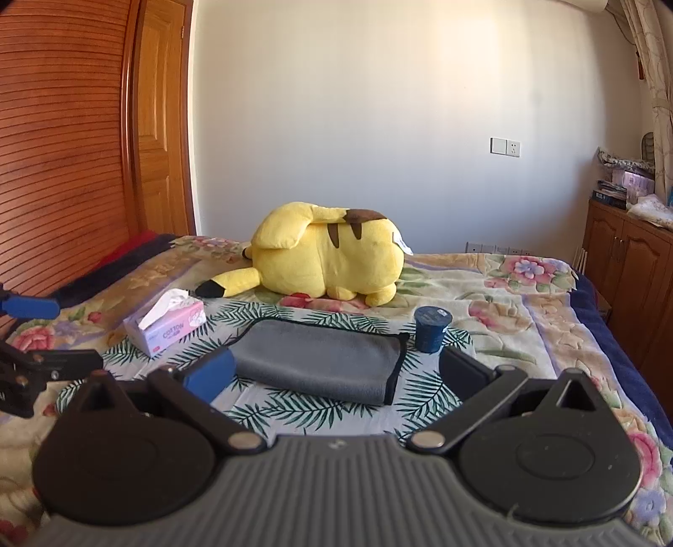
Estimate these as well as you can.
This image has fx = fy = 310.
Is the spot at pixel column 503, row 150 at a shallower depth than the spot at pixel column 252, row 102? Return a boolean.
true
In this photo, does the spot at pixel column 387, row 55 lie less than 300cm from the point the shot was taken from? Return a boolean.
true
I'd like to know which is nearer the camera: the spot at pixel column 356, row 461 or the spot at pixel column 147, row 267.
spot at pixel column 356, row 461
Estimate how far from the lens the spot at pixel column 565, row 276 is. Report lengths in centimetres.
78.5
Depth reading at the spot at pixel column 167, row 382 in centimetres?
7.7
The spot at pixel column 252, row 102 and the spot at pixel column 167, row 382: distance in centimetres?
189.9
